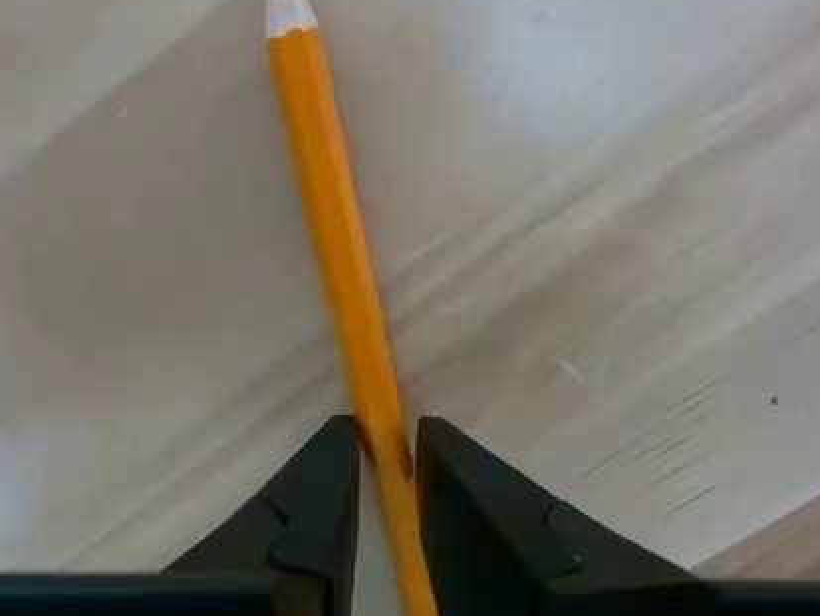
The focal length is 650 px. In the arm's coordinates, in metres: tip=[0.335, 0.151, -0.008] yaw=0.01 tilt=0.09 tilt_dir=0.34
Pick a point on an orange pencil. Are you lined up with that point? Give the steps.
Orange pencil: pixel (340, 213)
Where the gripper would land: (397, 449)
Error right in the picture: about -0.010 m
Error up in the picture: about 0.040 m
Picture right, in the arm's axes = (cos(yaw), sin(yaw)) = (cos(0.01), sin(0.01)) = (1.000, 0.010)
Picture up, in the arm's axes = (-sin(yaw), cos(yaw)) = (-0.010, 1.000)
Move = error right * picture right + error up * picture up = -0.010 * (1.000, 0.010) + 0.040 * (-0.010, 1.000) = (-0.010, 0.040) m
Goal = tip + move = (0.335, 0.151) + (-0.010, 0.040) = (0.325, 0.191) m
Length of the move = sqrt((-0.010)^2 + 0.040^2) = 0.041 m
Lined up (within 0.02 m)? 0.041 >= 0.02, so no
